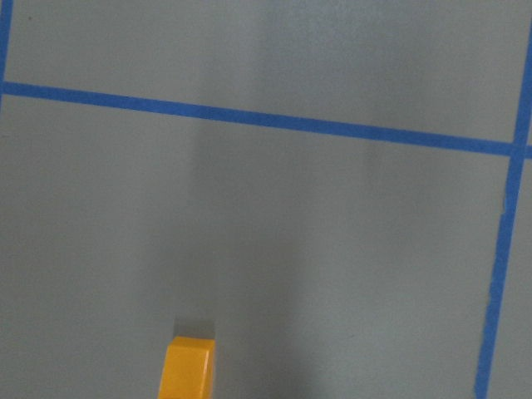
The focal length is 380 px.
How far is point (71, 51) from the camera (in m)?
0.30
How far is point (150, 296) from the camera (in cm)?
30.0
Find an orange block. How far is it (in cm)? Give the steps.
Pixel: (189, 362)
Edge pixels: (164, 367), (212, 370)
Span in pixels = √((212 - 164)² + (370 - 367)²) = 48 px
Actual span ≈ 3.5 cm
Distance = focal length · actual span / span in pixels = 380 · 3.5 / 48 = 27.7 cm
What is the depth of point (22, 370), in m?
0.31
